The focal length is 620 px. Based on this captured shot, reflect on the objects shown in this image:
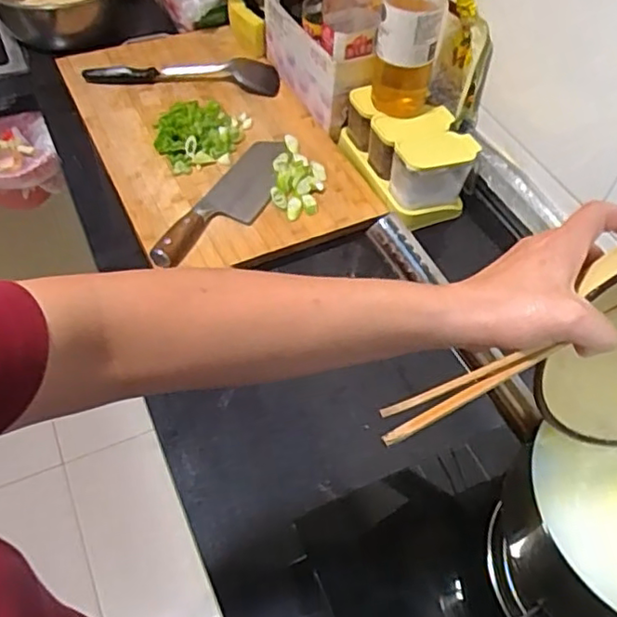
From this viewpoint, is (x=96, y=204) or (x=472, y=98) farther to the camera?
(x=96, y=204)

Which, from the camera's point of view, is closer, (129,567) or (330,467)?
(330,467)

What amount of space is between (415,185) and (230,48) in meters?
0.43

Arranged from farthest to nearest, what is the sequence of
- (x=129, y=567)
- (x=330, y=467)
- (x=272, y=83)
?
(x=129, y=567), (x=272, y=83), (x=330, y=467)

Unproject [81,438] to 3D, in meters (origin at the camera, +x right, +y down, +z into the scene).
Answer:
(-0.505, 0.288, 1.385)

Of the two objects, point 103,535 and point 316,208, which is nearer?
point 316,208

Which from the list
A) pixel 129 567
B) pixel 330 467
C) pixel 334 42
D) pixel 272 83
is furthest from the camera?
pixel 129 567

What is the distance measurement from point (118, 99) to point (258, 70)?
23.1 centimetres

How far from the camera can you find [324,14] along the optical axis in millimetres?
902

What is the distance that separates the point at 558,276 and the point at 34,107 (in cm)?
95.3

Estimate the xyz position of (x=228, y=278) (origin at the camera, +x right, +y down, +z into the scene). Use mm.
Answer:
(-46, -17, 359)

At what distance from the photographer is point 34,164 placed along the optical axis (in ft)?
3.31

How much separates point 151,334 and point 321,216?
0.54 m

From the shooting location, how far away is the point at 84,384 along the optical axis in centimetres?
35.2

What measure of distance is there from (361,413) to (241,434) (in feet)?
0.44

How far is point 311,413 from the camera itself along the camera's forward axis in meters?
0.70

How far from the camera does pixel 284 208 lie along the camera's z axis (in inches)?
33.85

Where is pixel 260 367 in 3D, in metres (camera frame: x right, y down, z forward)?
(-0.028, 0.035, 0.369)

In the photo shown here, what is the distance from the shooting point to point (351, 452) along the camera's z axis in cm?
67.5

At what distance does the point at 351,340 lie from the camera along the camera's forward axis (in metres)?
0.36

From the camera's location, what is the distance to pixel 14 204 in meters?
1.08

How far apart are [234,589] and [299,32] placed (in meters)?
0.74

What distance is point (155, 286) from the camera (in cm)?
35.3
